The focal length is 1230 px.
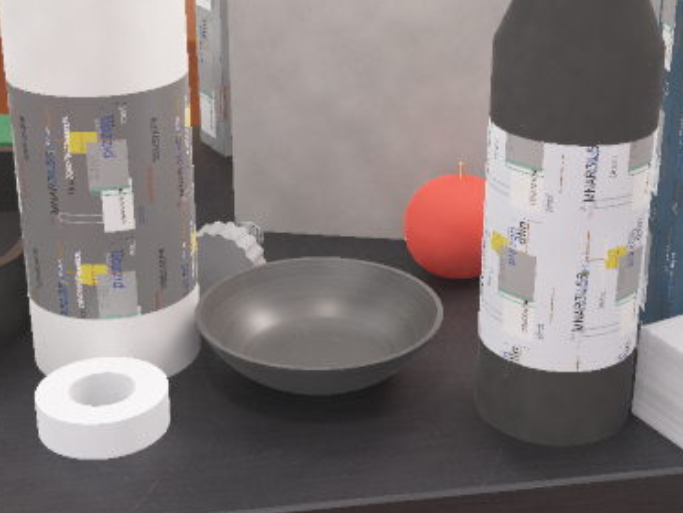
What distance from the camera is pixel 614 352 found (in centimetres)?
57.0

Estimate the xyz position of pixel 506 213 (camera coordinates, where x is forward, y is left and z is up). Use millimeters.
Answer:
(551, -74, 19)

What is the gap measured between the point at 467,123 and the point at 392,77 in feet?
0.181

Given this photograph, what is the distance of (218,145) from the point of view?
95.4cm

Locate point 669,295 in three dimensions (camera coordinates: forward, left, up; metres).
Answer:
(0.610, -0.163, -0.020)

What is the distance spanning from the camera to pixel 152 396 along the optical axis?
1.928 ft

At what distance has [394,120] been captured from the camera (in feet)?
2.533

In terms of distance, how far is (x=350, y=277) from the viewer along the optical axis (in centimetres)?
69.3

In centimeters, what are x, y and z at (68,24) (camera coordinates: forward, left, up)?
(55.3, 12.3, 10.4)

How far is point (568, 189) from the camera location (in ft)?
1.738

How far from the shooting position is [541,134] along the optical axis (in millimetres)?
525

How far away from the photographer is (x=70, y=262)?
1.978 ft

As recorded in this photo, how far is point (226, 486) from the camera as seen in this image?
1.818 ft
